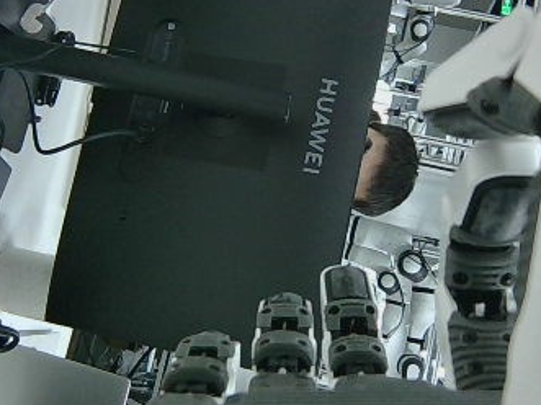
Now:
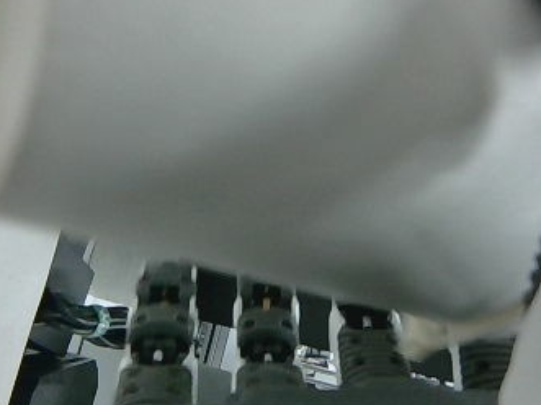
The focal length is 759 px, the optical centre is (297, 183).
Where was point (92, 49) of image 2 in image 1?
out of view
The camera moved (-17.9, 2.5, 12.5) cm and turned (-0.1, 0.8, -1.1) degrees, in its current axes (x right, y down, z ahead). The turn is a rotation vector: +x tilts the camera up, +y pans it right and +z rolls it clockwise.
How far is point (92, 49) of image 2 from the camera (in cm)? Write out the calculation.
Same point in image 1: out of view, so can't triangulate
Estimated depth ≈ 12.8 cm
